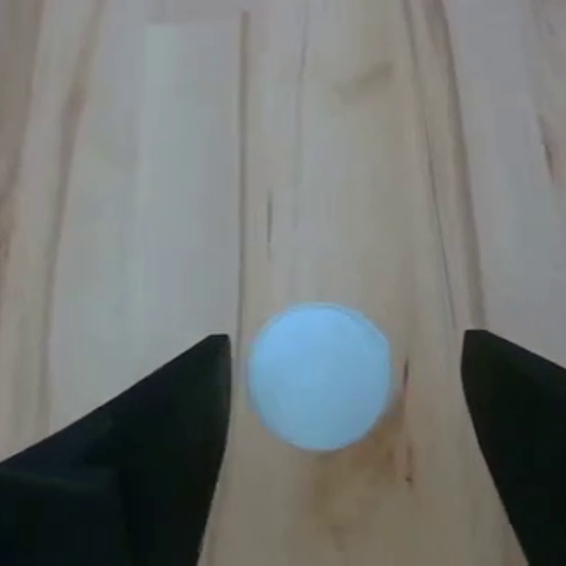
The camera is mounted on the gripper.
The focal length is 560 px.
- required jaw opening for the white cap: 2.5 centimetres
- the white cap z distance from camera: 9.9 centimetres
